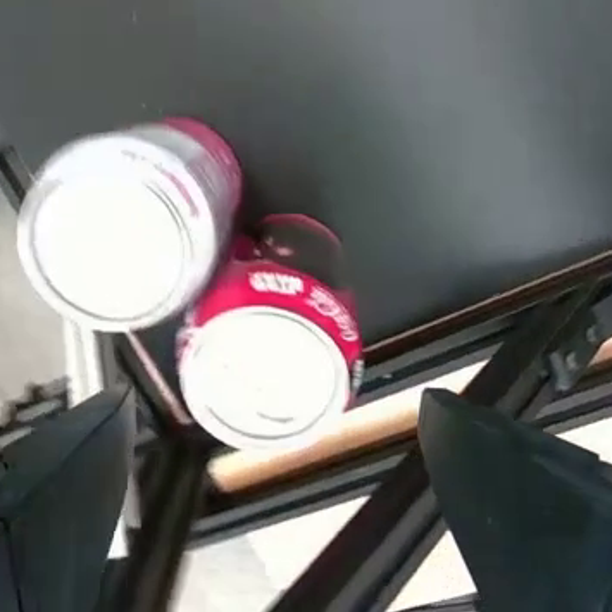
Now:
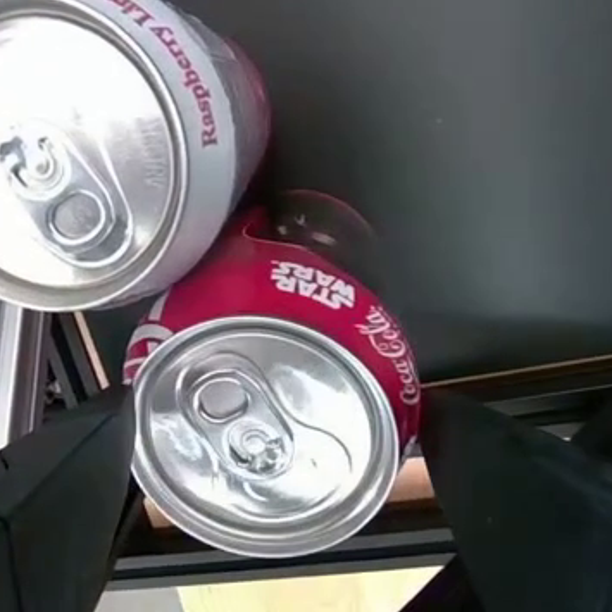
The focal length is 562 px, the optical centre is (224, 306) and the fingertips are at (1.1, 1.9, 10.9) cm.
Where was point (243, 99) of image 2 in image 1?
[213, 177]
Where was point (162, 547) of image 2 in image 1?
[231, 503]
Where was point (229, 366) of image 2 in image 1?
[236, 338]
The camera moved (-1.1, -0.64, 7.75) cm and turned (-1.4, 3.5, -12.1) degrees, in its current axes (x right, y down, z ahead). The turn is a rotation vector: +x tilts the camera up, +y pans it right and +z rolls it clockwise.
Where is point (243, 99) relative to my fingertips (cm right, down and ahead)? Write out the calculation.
Match in image 1: (213, 177)
Lens distortion: small
With the camera's turn undone = (213, 177) rotated by (1.4, -3.5, 12.1) degrees = (208, 159)
Shift in y = 159 − 99 = 60 px
Pixels from centre = 159 − 306 = -147 px
Depth = (focal length × move down − pixels from centre × move ahead) ÷ shift = (562 × (-0.64) − (-147) × 7.75) ÷ 60 = (-359.68 − (-1139.25)) ÷ 60 = 779.57 ÷ 60 = 13.0 cm
Right of the camera = (x − centre x) × depth ÷ focal length = (243 − 224) × 13.0 ÷ 562 = 0.4 cm
Down from the camera = (y − centre y) × depth ÷ focal length = (99 − 306) × 13.0 ÷ 562 = -4.8 cm
From the fingertips = (right, down, depth) − fingertips = (0.4, -4.8, 13.0) − (1.1, 1.9, 10.9) = (-0.7, -6.7, 2.1) cm
Between the fingers? no
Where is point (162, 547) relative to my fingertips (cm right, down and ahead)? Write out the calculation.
Match in image 1: (231, 503)
Lens distortion: small
With the camera's turn undone = (231, 503) rotated by (1.4, -3.5, 12.1) degrees = (157, 482)
Shift in y = 482 − 547 = -65 px
Pixels from centre = 482 − 306 = 176 px
Depth = (focal length × move down − pixels from centre × move ahead) ÷ shift = (562 × (-0.64) − 176 × 7.75) ÷ (-65) = (-359.68 − 1364) ÷ (-65) = -1723.68 ÷ (-65) = 26.5 cm
Right of the camera = (x − centre x) × depth ÷ focal length = (162 − 224) × 26.5 ÷ 562 = -2.9 cm
Down from the camera = (y − centre y) × depth ÷ focal length = (547 − 306) × 26.5 ÷ 562 = 11.4 cm
From the fingertips = (right, down, depth) − fingertips = (-2.9, 11.4, 26.5) − (1.1, 1.9, 10.9) = (-4.0, 9.5, 15.6) cm
Between the fingers? no
